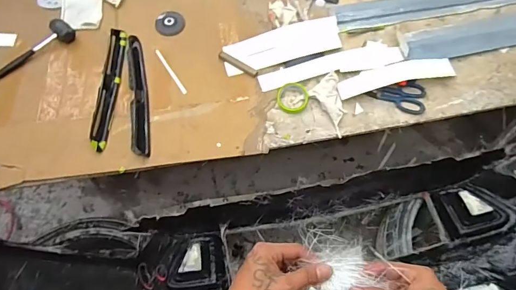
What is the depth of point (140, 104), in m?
1.10
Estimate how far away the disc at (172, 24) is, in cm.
123.7
